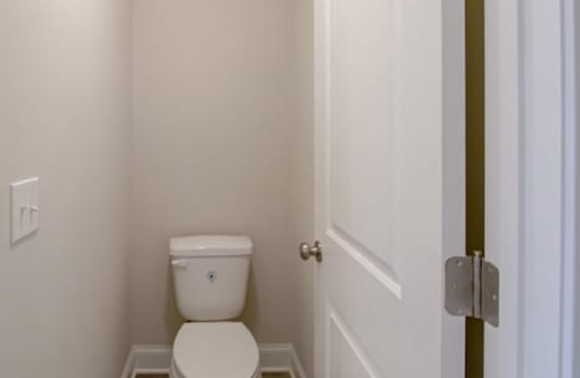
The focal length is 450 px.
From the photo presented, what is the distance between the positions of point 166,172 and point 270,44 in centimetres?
87

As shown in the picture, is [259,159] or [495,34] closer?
[495,34]

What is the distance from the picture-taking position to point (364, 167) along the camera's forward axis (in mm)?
881

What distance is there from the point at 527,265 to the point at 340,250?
553mm

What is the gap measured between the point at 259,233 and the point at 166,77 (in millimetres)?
953

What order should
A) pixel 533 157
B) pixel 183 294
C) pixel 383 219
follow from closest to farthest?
1. pixel 533 157
2. pixel 383 219
3. pixel 183 294

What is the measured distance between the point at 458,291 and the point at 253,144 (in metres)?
1.84

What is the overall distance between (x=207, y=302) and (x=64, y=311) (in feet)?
3.22

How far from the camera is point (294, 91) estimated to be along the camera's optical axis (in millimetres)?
2285

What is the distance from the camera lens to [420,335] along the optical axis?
65 centimetres

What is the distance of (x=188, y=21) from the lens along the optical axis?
2.26m

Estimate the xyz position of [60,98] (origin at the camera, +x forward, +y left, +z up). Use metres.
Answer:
(1.15, 0.62, 0.24)

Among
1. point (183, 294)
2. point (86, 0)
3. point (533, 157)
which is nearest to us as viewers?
point (533, 157)

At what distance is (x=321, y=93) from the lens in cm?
118

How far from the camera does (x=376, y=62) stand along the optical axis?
805mm

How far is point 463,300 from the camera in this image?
0.59 m

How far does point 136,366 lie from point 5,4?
6.69ft

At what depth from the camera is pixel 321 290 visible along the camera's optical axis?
1.22 meters

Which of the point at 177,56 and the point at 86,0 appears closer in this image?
the point at 86,0

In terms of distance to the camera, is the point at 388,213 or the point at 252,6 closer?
the point at 388,213

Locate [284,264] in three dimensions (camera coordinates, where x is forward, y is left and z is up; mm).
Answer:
(2411, 34, -402)

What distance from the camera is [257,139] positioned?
7.71 ft

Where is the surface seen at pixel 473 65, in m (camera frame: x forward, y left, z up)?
(0.65, -0.26, 0.18)
